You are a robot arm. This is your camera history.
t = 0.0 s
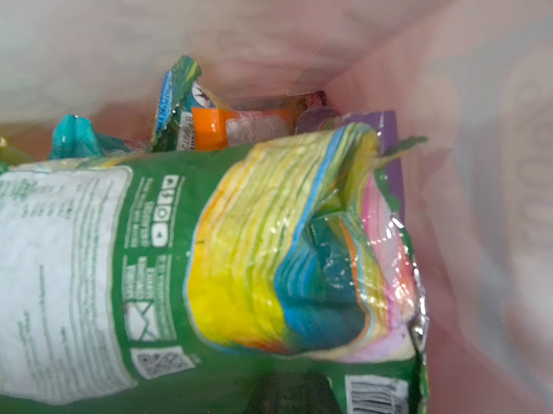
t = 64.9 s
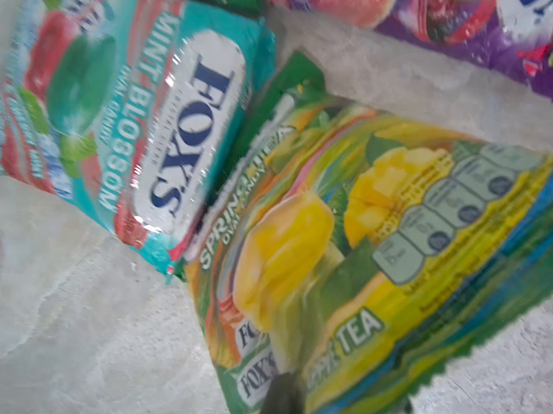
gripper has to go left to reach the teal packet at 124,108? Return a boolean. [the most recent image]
True
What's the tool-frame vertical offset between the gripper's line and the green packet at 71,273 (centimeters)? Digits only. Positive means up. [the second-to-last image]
+3.8
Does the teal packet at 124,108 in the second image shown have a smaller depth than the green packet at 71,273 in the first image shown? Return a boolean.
False
